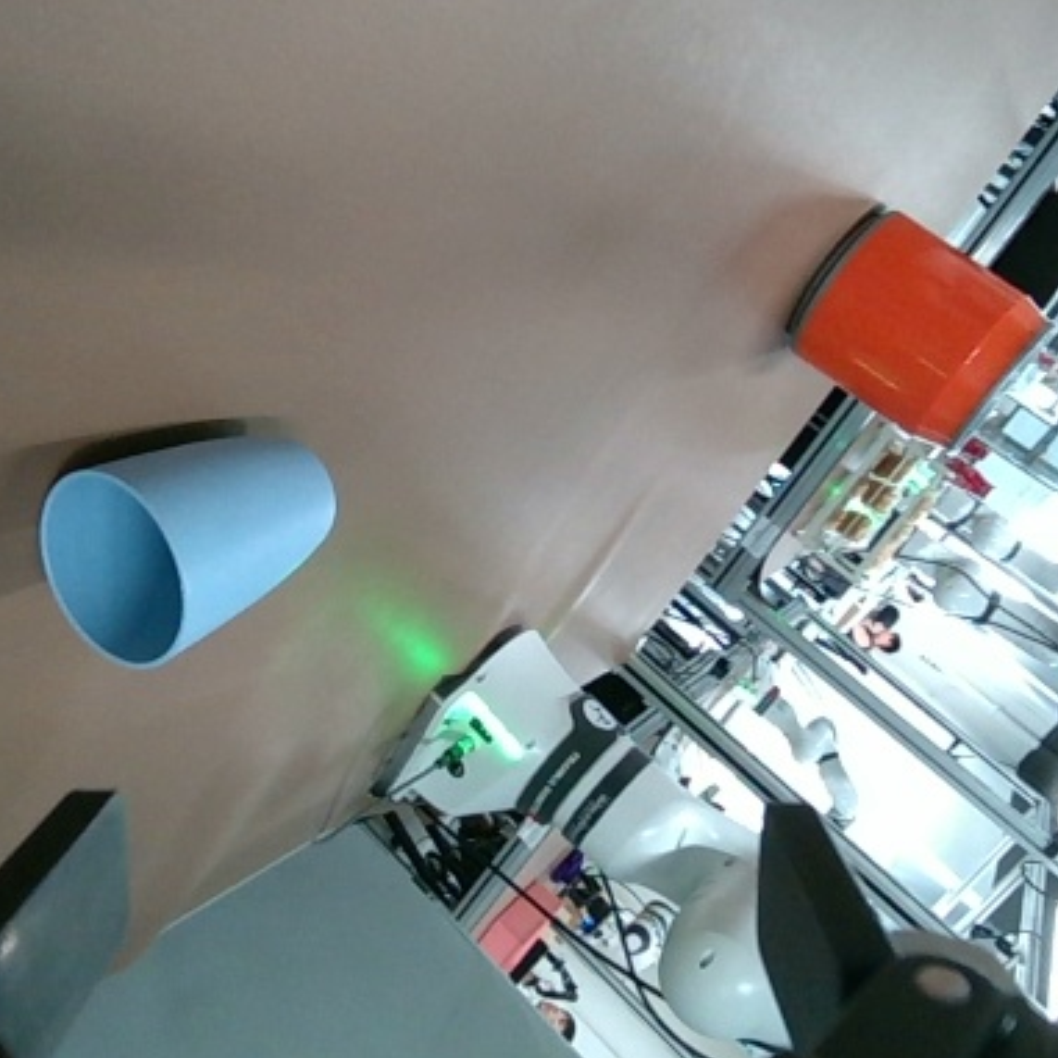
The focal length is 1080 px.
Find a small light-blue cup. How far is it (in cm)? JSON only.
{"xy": [154, 587], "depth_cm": 45.9}
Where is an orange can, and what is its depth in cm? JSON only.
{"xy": [906, 323], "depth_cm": 105.8}
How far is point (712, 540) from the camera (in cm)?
166.6
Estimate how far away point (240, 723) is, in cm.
69.9
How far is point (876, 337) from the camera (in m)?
1.074
